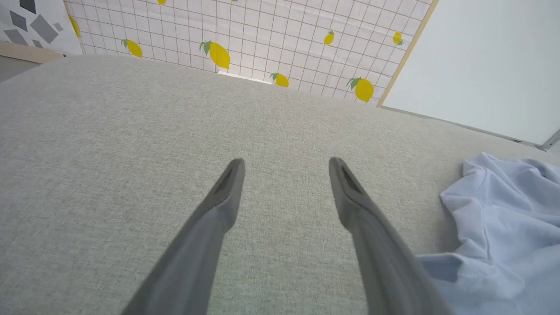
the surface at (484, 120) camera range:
111.5 centimeters
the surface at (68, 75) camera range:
27.3 centimeters
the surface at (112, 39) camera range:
78.8 centimeters
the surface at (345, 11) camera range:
68.6 centimeters
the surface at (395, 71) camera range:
80.5 centimeters
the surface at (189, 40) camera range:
77.7 centimeters
